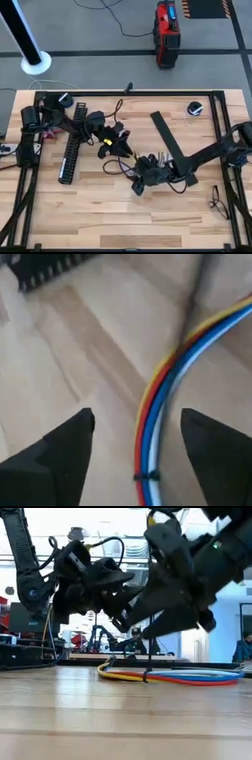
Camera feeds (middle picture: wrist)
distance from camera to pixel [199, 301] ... 0.22 meters
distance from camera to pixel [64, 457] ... 0.06 meters
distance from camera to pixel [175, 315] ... 0.22 meters
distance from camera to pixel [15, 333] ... 0.27 meters
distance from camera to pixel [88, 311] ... 0.25 meters
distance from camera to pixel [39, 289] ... 0.30 meters
